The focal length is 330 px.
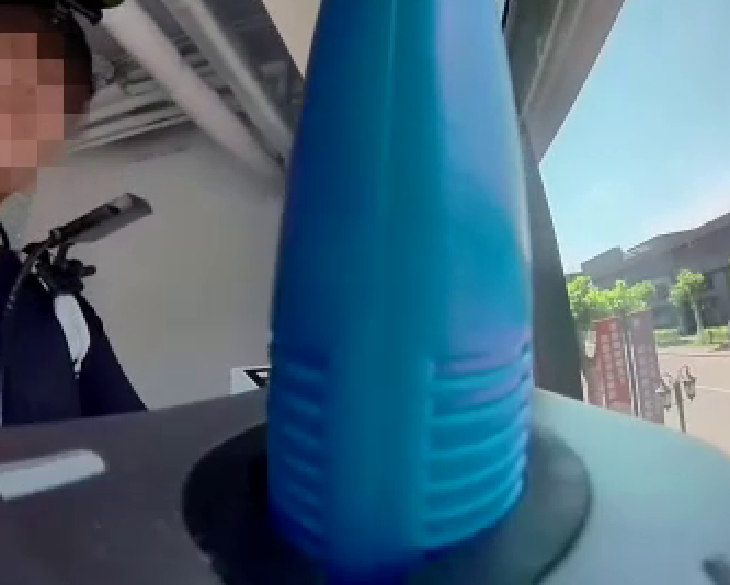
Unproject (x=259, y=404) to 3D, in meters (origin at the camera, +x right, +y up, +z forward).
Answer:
(-0.026, -0.028, 0.083)

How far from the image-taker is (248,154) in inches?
47.81

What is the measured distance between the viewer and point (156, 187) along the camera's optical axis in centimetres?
217.5

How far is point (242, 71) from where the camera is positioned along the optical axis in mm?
739

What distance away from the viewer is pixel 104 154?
2.29 meters

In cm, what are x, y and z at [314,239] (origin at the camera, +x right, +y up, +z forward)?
(-0.9, 0.9, 5.6)

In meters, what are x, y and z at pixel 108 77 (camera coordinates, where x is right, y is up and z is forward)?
(-1.832, 1.330, 1.687)

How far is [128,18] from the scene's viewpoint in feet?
1.78

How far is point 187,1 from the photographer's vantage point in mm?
503

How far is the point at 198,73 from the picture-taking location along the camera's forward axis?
0.82m

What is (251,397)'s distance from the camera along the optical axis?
0.09 meters

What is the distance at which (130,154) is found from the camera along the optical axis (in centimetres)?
227.4
